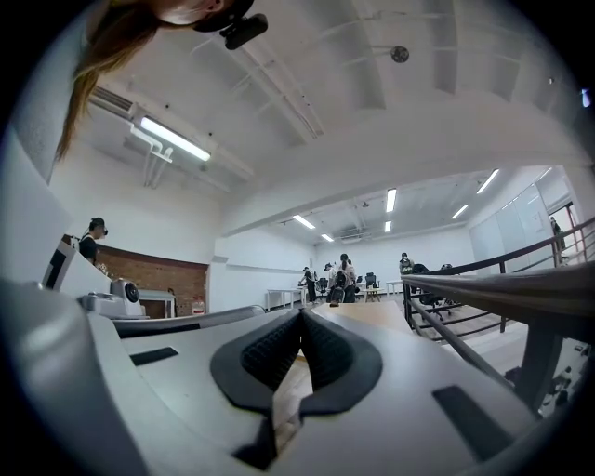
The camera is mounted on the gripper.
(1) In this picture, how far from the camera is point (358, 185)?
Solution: About 1.81m.
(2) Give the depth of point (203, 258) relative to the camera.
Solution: Approximately 3.03m.
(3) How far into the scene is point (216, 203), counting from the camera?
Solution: I'd estimate 3.52m.
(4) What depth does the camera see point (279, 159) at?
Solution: Around 2.73m.
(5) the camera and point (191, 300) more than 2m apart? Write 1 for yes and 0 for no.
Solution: 1
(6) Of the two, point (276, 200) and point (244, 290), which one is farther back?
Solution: Point (244, 290) is deeper.
